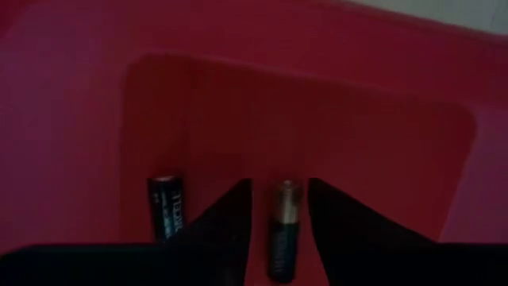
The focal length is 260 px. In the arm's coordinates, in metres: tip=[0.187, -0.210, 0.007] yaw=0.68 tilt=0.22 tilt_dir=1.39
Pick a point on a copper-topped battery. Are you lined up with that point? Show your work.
Copper-topped battery: pixel (282, 226)
Where the gripper would land: (273, 181)
Error right in the picture ~ 0.003 m
Error up in the picture ~ -0.020 m
Picture right, in the arm's axes = (cos(yaw), sin(yaw)) = (cos(0.68), sin(0.68)) = (0.778, 0.629)
Picture up, in the arm's axes = (-sin(yaw), cos(yaw)) = (-0.629, 0.778)
Move = error right * picture right + error up * picture up = 0.003 * (0.778, 0.629) + (-0.020) * (-0.629, 0.778) = (0.015, -0.014) m
New position = tip + move = (0.187, -0.210) + (0.015, -0.014) = (0.202, -0.224) m
Length of the move = sqrt(0.015**2 + (-0.014)**2) = 0.021 m
Lined up (within 0.02 m)? 0.021 >= 0.02, so no
